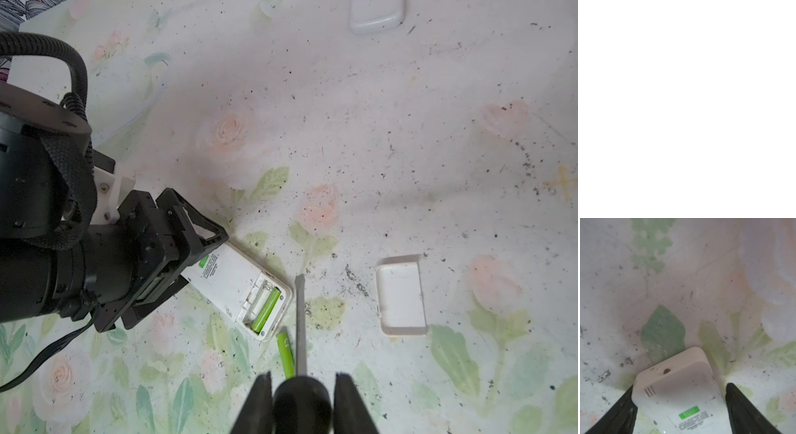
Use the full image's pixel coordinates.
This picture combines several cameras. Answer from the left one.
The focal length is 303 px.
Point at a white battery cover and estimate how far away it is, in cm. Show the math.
Pixel: (401, 294)
Opposite edges: (379, 302), (422, 296)
Size in pixels = sqrt((422 - 379)^2 + (302 - 296)^2) = 43 px
Real size: about 3.6 cm
Distance from the camera = focal length * real size / size in pixels = 303 * 3.6 / 43 = 25.4 cm
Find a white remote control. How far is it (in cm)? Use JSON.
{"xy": [234, 280], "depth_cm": 30.3}
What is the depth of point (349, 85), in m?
0.317
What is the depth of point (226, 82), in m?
0.383
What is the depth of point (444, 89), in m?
0.280
